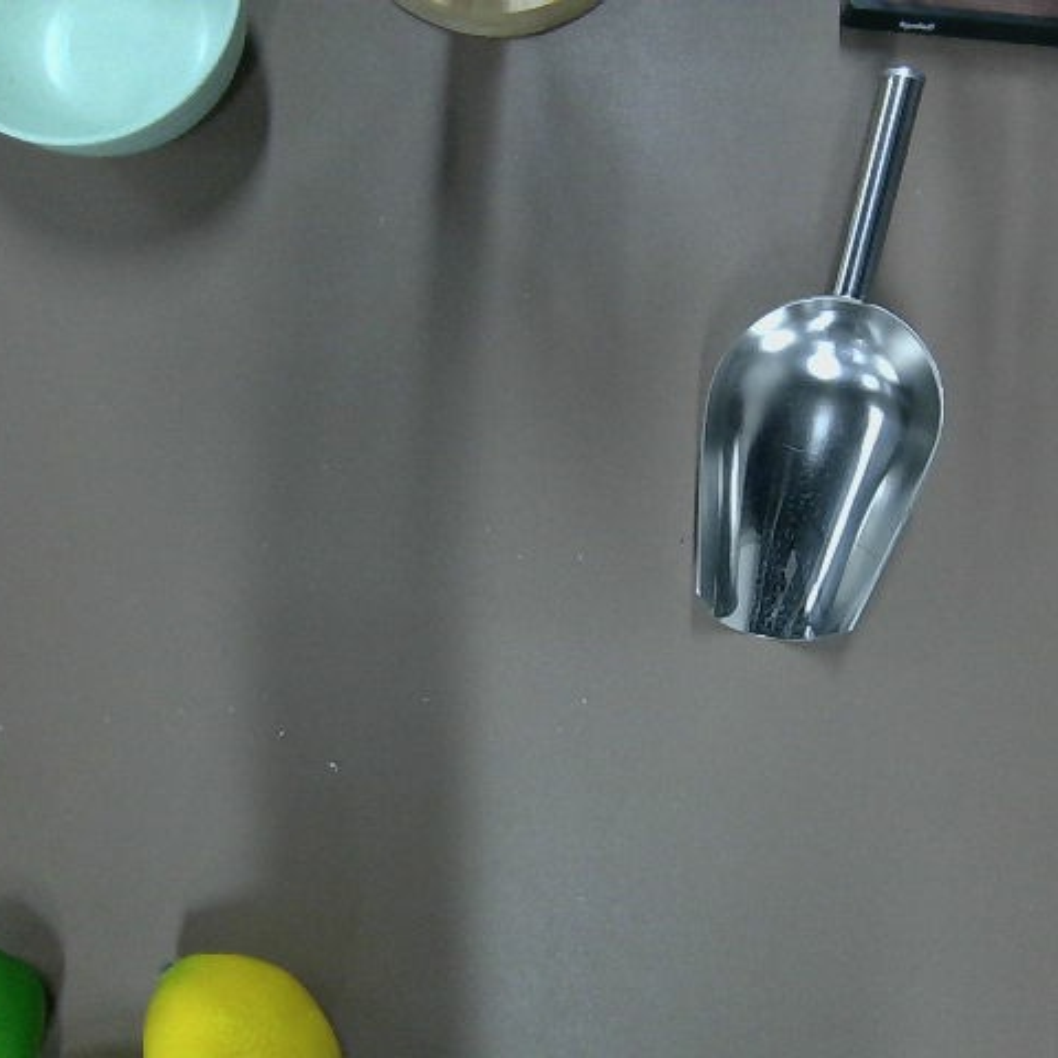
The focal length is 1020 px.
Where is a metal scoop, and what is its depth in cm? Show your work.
Location: (823, 413)
Opposite edges: (757, 322), (943, 397)
Span in the image = √((943 − 757)² + (397 − 322)²) = 201 px
Actual span ≈ 8.4 cm
Distance from the camera = focal length × actual span / span in the image = 1020 × 8.4 / 201 = 42.6 cm
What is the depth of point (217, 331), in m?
0.46
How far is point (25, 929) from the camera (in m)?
0.45
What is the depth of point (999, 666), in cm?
46.0
